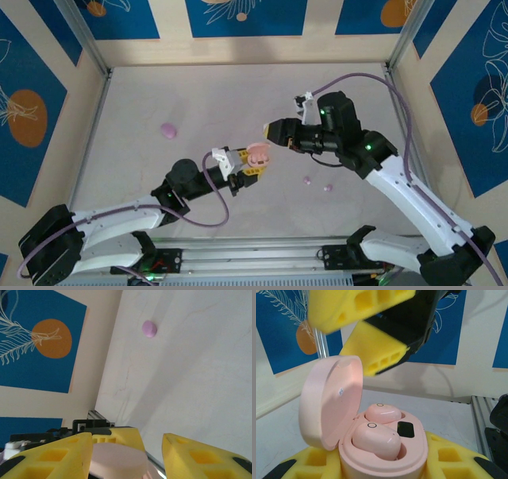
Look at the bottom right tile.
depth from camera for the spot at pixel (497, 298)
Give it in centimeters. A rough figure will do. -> 49 centimeters
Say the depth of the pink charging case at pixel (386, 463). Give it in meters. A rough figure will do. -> 0.05 meters
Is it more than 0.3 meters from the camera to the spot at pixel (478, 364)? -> yes
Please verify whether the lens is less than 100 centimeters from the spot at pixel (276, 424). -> yes
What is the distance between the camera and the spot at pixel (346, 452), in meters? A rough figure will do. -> 0.06 meters
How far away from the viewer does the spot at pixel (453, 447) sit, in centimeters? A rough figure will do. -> 7 centimeters
